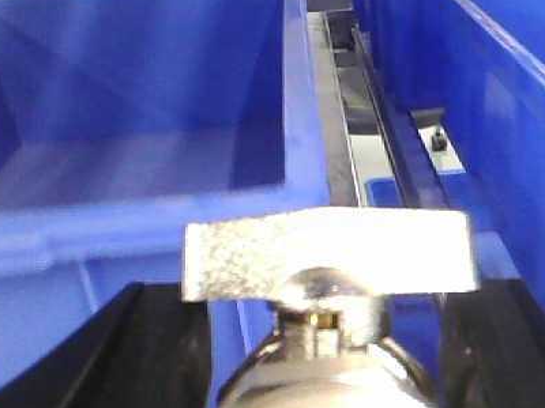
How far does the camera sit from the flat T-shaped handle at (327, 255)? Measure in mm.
About 103 millimetres from the camera.
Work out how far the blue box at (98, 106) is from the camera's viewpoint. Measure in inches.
28.5 inches from the camera.
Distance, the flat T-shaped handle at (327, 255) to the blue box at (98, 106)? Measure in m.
Around 0.659 metres.
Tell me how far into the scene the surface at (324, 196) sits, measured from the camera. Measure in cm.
It's 29.3 centimetres away.
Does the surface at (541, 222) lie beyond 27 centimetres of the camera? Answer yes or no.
yes
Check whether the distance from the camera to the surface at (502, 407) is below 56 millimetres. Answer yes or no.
no
